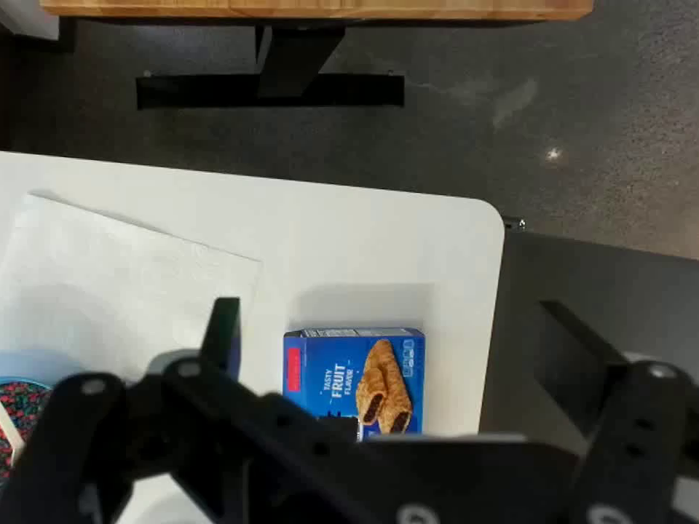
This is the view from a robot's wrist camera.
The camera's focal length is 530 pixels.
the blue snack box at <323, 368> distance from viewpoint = 0.617 meters
